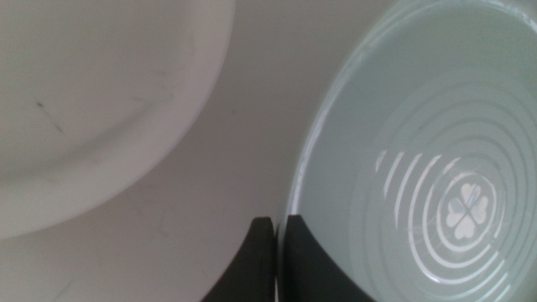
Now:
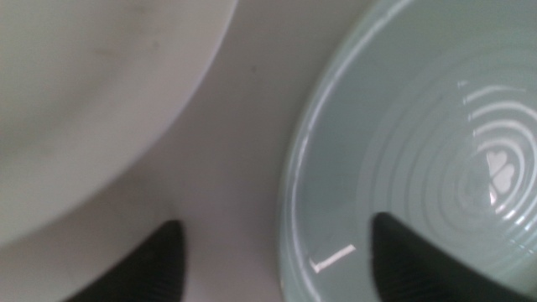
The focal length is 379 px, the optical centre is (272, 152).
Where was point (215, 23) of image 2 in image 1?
[210, 92]
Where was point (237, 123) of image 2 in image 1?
[223, 157]
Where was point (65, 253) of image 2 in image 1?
[99, 244]
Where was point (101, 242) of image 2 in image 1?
[125, 237]
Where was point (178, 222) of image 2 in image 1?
on the gripper
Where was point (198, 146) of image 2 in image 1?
[196, 171]
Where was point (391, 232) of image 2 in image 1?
on the gripper
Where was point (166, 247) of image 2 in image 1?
on the gripper
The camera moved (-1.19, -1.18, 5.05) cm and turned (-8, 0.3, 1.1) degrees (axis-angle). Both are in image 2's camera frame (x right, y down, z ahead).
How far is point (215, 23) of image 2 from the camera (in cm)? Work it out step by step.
In image 1: (210, 92)
Lens distortion: small
Corrected for the turn = (210, 92) rotated by (8, -0.3, -1.1) degrees = (204, 37)
Disparity in y = 37 - 23 = 14 px
Pixels from centre = 37 - 152 = -115 px
Depth = (focal length * move down - pixels from centre * move ahead) / disparity = (379 * (-1.18) - (-115) * 5.05) / 14 = (-447.22 - (-580.75)) / 14 = 133.53 / 14 = 9.5 cm
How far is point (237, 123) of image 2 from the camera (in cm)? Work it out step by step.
In image 1: (223, 157)
Lens distortion: small
Corrected for the turn = (223, 157) rotated by (8, -0.3, -1.1) degrees = (220, 105)
Disparity in y = 105 - 123 = -18 px
Pixels from centre = 105 - 152 = -47 px
Depth = (focal length * move down - pixels from centre * move ahead) / disparity = (379 * (-1.18) - (-47) * 5.05) / (-18) = (-447.22 - (-237.35)) / (-18) = -209.87 / (-18) = 11.7 cm
